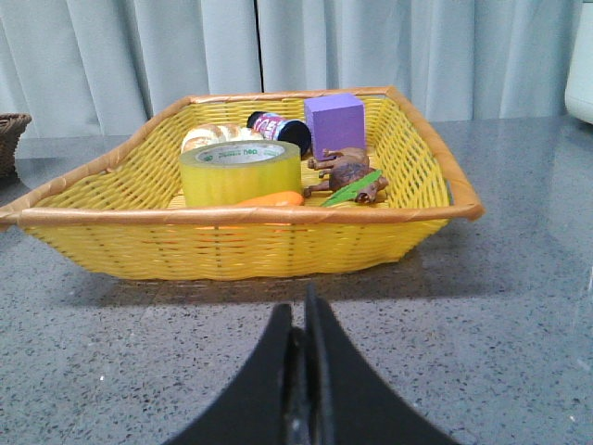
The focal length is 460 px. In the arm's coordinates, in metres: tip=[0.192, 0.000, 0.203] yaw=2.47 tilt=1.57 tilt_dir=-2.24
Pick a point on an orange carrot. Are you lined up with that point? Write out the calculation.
Orange carrot: at (269, 198)
Where the gripper would land if lowered vertically: below the image
Error right in the image ≈ -0.025 m
Error up in the image ≈ 0.209 m
Image right, in the arm's axes = (cos(yaw), sin(yaw)) = (cos(2.47), sin(2.47)) = (-0.783, 0.622)
Image up, in the arm's axes = (-sin(yaw), cos(yaw)) = (-0.622, -0.783)
Move = error right · image right + error up · image up = -0.025 · (-0.783, 0.622) + 0.209 · (-0.622, -0.783) = (-0.110, -0.179) m
New position = tip + move = (0.192, 0.000) + (-0.110, -0.179) = (0.082, -0.179) m
Distance to move = √((-0.110)² + (-0.179)²) = 0.210 m
Lined up (within 0.02 m)? 0.210 ≥ 0.02, so no
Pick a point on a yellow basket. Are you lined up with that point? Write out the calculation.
Yellow basket: at (241, 243)
Where the gripper would land if lowered vertically: below the image
Error right in the image ≈ -0.041 m
Error up in the image ≈ 0.161 m
Image right, in the arm's axes = (cos(yaw), sin(yaw)) = (cos(2.47), sin(2.47)) = (-0.783, 0.622)
Image up, in the arm's axes = (-sin(yaw), cos(yaw)) = (-0.622, -0.783)
Move = error right · image right + error up · image up = -0.041 · (-0.783, 0.622) + 0.161 · (-0.622, -0.783) = (-0.068, -0.152) m
New position = tip + move = (0.192, 0.000) + (-0.068, -0.152) = (0.124, -0.152) m
Distance to move = √((-0.068)² + (-0.152)²) = 0.167 m
Lined up (within 0.02 m)? 0.167 ≥ 0.02, so no
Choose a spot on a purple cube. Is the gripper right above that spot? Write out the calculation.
Purple cube: at (334, 123)
Where the gripper would land if lowered vertically: below the image
Error right in the image ≈ 0.037 m
Error up in the image ≈ 0.419 m
Image right, in the arm's axes = (cos(yaw), sin(yaw)) = (cos(2.47), sin(2.47)) = (-0.783, 0.622)
Image up, in the arm's axes = (-sin(yaw), cos(yaw)) = (-0.622, -0.783)
Move = error right · image right + error up · image up = 0.037 · (-0.783, 0.622) + 0.419 · (-0.622, -0.783) = (-0.290, -0.305) m
New position = tip + move = (0.192, 0.000) + (-0.290, -0.305) = (-0.098, -0.305) m
Distance to move = √((-0.290)² + (-0.305)²) = 0.421 m
Lined up (within 0.02 m)? 0.421 ≥ 0.02, so no
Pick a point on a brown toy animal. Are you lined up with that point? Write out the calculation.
Brown toy animal: at (347, 173)
Where the gripper would land if lowered vertically: below the image
Error right in the image ≈ 0.040 m
Error up in the image ≈ 0.304 m
Image right, in the arm's axes = (cos(yaw), sin(yaw)) = (cos(2.47), sin(2.47)) = (-0.783, 0.622)
Image up, in the arm's axes = (-sin(yaw), cos(yaw)) = (-0.622, -0.783)
Move = error right · image right + error up · image up = 0.040 · (-0.783, 0.622) + 0.304 · (-0.622, -0.783) = (-0.220, -0.213) m
New position = tip + move = (0.192, 0.000) + (-0.220, -0.213) = (-0.028, -0.213) m
Distance to move = √((-0.220)² + (-0.213)²) = 0.306 m
Lined up (within 0.02 m)? 0.306 ≥ 0.02, so no
